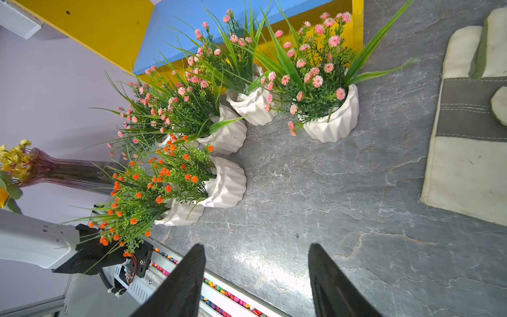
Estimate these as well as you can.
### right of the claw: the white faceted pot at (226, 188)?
no

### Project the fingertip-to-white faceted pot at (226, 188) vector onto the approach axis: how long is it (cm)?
~18.8 cm

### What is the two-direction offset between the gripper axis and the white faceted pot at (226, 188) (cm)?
5.2 cm left and 10.0 cm down

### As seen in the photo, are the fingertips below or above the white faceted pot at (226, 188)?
below

